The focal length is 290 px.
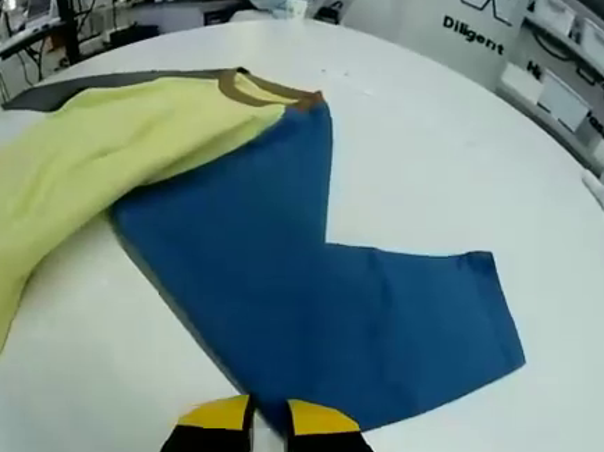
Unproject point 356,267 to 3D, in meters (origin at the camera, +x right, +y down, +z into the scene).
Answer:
(0.032, 0.023, 0.167)

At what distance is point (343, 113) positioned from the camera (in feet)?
1.016

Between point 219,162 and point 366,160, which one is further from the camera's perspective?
point 366,160

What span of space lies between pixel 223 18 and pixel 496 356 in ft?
7.744

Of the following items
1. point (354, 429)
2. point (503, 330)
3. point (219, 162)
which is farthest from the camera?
point (219, 162)

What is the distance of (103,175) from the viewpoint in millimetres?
160

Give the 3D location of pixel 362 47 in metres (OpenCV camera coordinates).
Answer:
(0.159, -0.439, 0.619)

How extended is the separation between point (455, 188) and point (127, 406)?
0.972 feet

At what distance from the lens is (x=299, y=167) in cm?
21.7

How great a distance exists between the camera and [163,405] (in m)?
0.101

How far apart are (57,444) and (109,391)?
4.3 cm

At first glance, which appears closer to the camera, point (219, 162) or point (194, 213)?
point (194, 213)

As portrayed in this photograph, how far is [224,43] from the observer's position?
492 mm

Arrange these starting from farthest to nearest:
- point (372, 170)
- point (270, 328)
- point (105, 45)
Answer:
point (105, 45)
point (372, 170)
point (270, 328)

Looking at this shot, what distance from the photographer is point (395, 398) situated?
11.9cm

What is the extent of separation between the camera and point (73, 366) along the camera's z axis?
10.0 centimetres

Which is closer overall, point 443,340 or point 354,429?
point 354,429

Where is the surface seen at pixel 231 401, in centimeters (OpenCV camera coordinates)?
(-2.5, 6.5, 9.3)

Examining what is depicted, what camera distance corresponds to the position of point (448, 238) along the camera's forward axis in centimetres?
20.3

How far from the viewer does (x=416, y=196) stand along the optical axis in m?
0.229

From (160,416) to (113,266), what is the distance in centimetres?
9.0

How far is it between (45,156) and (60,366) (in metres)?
0.214

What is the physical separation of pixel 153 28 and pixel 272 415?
2768mm
